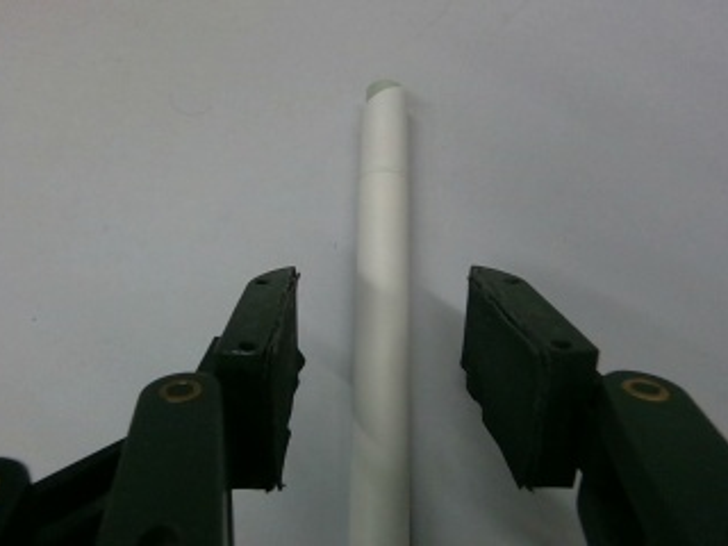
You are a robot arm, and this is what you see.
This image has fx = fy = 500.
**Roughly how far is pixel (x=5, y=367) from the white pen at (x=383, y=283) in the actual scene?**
~10.3 centimetres

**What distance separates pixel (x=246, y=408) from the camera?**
~7.1 centimetres

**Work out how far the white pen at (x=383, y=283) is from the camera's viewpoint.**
~11.8 centimetres

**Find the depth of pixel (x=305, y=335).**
~12.3 centimetres

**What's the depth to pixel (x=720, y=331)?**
~11.6 centimetres

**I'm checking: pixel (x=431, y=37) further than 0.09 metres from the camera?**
yes

